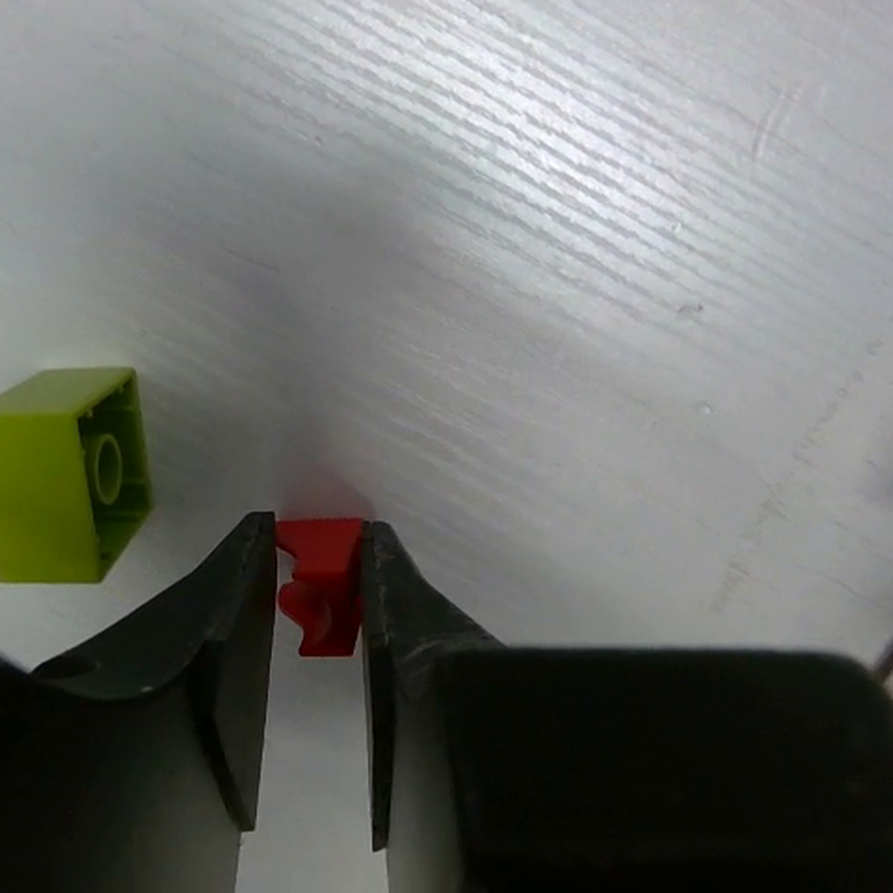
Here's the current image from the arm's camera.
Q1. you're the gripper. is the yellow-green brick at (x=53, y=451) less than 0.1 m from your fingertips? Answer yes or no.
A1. Yes

